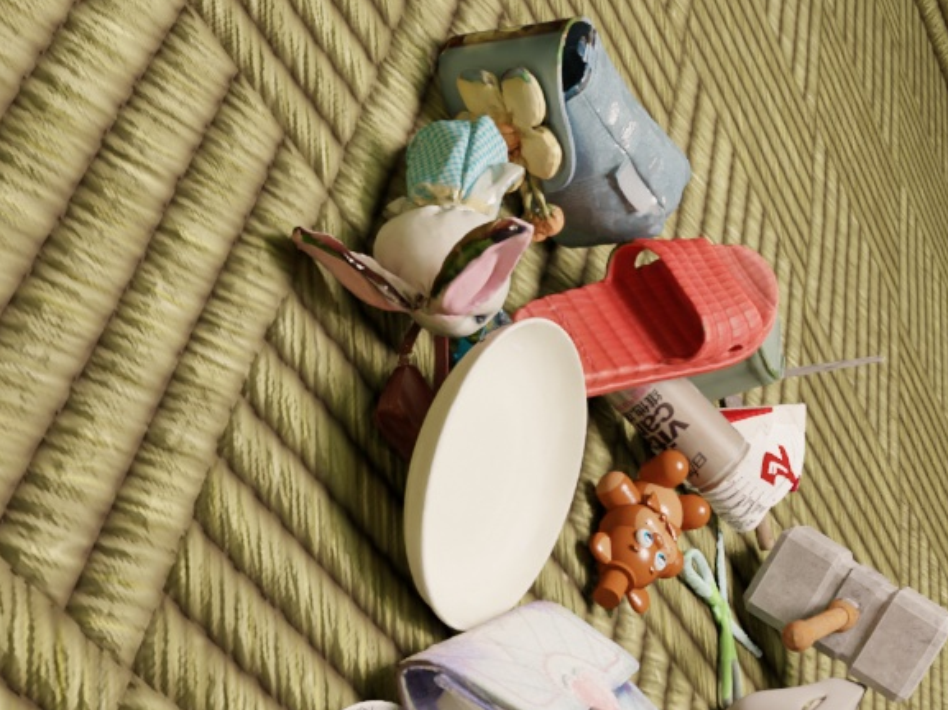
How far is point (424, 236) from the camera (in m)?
0.825
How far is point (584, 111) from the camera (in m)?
0.968
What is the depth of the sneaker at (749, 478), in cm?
126.0
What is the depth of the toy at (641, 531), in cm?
107.1
